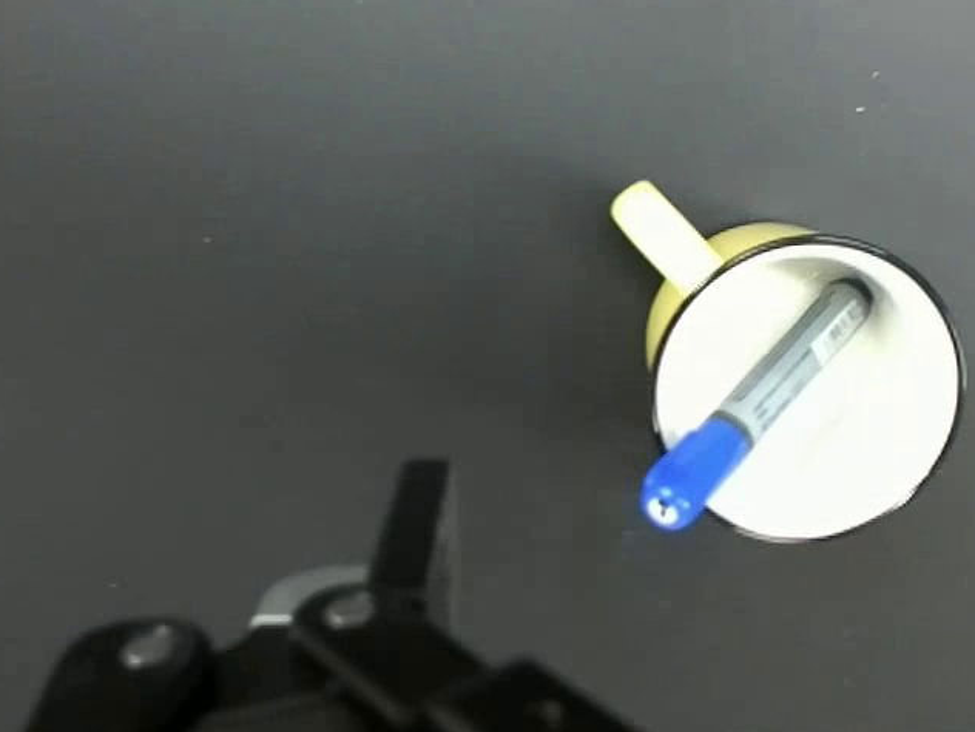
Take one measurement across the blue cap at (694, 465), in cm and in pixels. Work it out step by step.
Real span ≈ 4.1 cm
Edge pixels: (651, 521), (730, 421)
Span in the image = √((730 − 651)² + (521 − 421)²) = 127 px
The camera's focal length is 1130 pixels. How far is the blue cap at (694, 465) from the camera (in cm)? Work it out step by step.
Depth = focal length × real span / span in the image = 1130 × 4.1 / 127 = 36.5 cm
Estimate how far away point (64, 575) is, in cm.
45.5
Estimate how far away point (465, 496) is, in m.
0.45
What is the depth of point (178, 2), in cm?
40.1
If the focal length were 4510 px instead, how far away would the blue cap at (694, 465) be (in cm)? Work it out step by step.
Depth = focal length × real span / span in the image = 4510 × 4.1 / 127 = 145.6 cm
